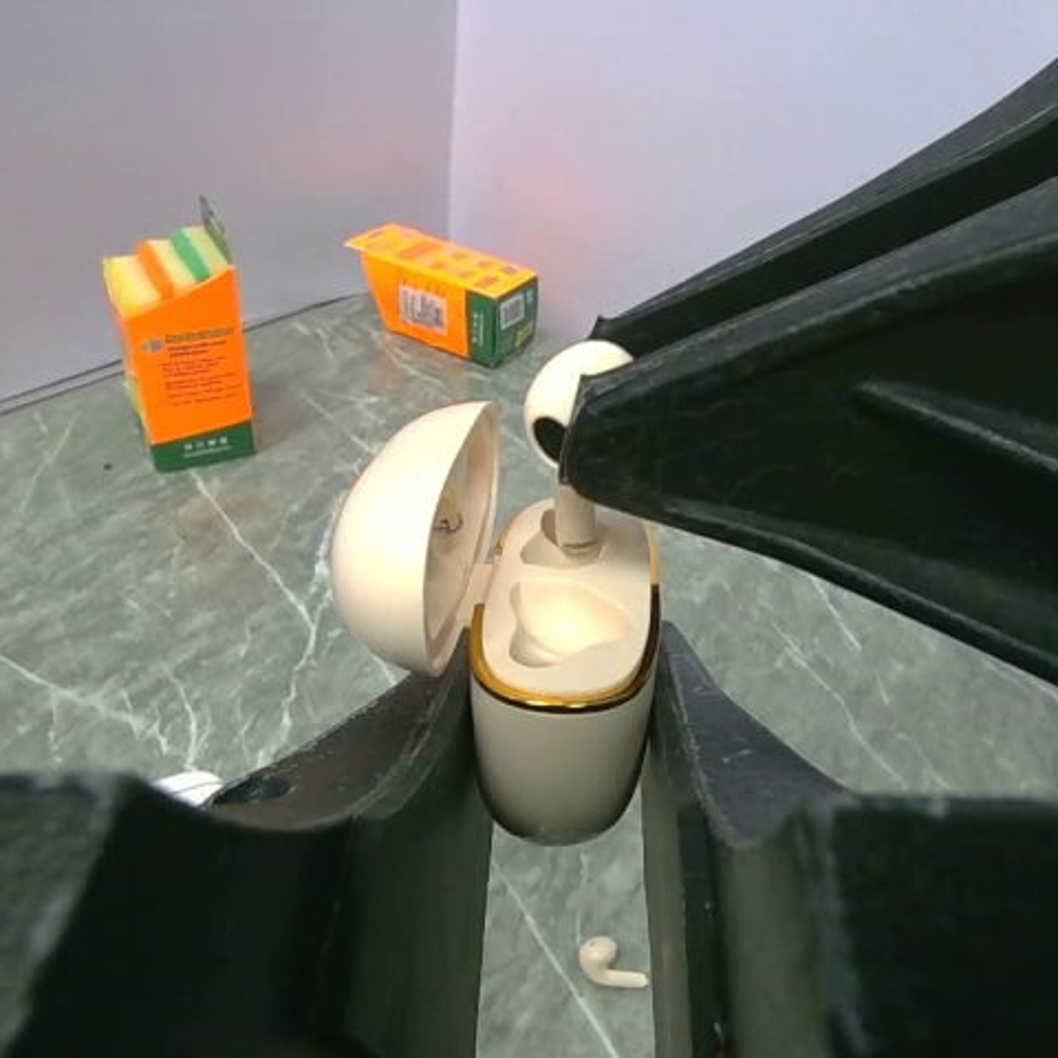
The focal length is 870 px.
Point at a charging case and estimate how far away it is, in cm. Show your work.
Pixel: (563, 644)
Opposite edges: (393, 439), (640, 761)
Apparent span = √((640 - 393)² + (761 - 439)²) = 406 px
Real span ≈ 4.9 cm
Depth = focal length × real span / apparent span = 870 × 4.9 / 406 = 10.5 cm
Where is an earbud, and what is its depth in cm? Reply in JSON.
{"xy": [598, 953], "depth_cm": 37.2}
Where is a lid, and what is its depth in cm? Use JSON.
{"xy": [411, 538], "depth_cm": 9.2}
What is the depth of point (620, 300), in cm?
82.5
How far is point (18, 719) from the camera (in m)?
0.421
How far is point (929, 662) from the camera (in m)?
0.554
